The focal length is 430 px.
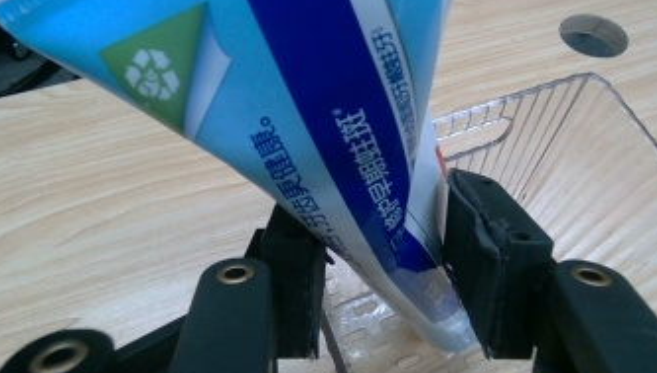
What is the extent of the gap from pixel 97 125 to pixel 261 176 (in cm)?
26.5

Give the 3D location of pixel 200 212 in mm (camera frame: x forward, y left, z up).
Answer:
(248, 73, -15)

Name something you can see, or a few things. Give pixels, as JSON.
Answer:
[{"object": "clear plastic bin", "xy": [608, 172]}]

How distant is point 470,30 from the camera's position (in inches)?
12.60

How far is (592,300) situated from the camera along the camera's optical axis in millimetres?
62

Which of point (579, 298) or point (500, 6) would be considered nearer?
point (579, 298)

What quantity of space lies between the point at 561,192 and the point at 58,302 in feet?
0.800

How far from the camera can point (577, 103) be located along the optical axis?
0.136 m

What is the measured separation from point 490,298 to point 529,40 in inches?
11.53

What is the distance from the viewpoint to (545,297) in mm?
72

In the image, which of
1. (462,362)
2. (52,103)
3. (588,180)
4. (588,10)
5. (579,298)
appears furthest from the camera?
(588,10)

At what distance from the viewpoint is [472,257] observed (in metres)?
0.086

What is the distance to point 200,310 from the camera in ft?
0.204

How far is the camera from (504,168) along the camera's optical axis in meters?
0.160

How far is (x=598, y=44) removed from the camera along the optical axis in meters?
0.307

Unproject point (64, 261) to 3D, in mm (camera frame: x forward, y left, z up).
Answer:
(235, 142, -40)

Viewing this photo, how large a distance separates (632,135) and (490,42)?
0.209 meters

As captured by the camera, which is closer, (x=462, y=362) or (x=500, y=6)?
(x=462, y=362)
